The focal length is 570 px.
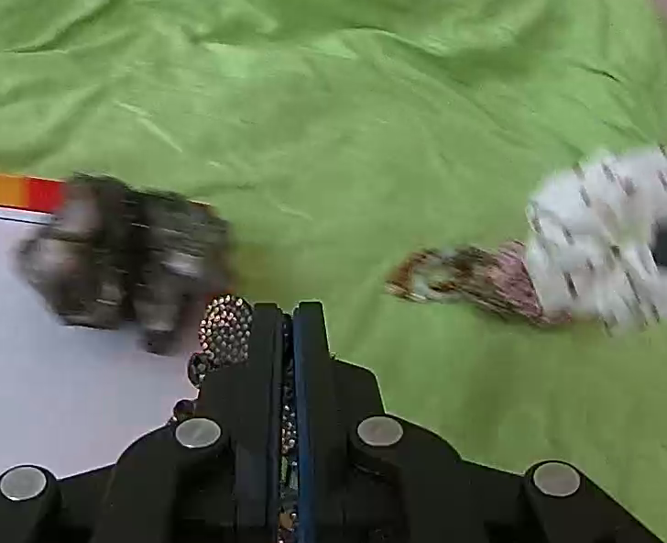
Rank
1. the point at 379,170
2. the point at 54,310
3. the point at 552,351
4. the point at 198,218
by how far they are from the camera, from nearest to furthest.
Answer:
the point at 54,310 → the point at 198,218 → the point at 552,351 → the point at 379,170

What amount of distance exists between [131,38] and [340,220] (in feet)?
0.870

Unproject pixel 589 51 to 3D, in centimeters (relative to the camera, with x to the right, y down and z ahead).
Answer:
(32.4, -25.7, 61.0)

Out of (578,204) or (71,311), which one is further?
(71,311)

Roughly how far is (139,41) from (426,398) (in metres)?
0.393

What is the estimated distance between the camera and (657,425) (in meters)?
0.358

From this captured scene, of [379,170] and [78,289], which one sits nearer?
[78,289]

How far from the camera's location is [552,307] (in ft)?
0.753

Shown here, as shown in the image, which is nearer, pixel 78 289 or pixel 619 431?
pixel 78 289

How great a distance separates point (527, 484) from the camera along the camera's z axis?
7.5 cm

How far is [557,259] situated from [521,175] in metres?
0.341

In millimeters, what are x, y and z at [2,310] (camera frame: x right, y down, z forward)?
(-162, 25, 245)

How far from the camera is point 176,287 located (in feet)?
0.814

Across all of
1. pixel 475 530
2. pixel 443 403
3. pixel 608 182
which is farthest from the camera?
pixel 443 403

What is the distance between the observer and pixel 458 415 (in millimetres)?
314

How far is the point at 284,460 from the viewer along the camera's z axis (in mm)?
86

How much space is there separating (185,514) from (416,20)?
0.577 meters

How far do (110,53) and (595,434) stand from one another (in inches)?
19.09

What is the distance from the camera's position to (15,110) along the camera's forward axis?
349 mm

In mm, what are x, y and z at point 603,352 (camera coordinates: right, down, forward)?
(206, 69, 397)

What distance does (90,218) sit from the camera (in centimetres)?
25.5

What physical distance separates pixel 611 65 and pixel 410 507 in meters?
0.685

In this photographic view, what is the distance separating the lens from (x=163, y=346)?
260 millimetres
